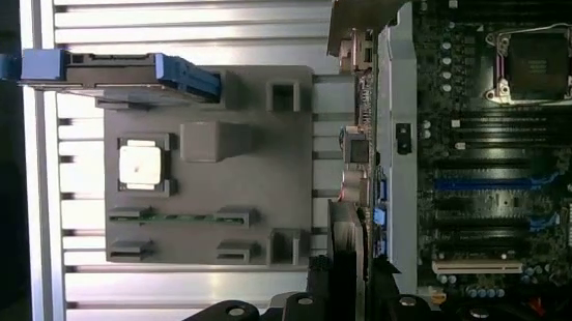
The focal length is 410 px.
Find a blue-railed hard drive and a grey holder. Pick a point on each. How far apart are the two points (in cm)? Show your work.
Blue-railed hard drive: at (115, 71), depth: about 27.4 cm
Grey holder: at (223, 141), depth: about 29.4 cm
Difference across the image: about 8.3 cm
Depth difference = 29.4 - 27.4 = 2.0 cm
Total distance = sqrt(difference across the image^2 + depth difference^2) = sqrt(8.3^2 + 2.0^2) = 8.5 cm
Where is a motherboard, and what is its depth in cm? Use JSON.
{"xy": [517, 192], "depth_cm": 40.5}
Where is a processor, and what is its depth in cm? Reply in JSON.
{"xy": [143, 164], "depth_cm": 41.1}
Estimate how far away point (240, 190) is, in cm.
42.7
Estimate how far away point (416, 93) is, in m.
0.256
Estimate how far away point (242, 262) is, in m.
0.406
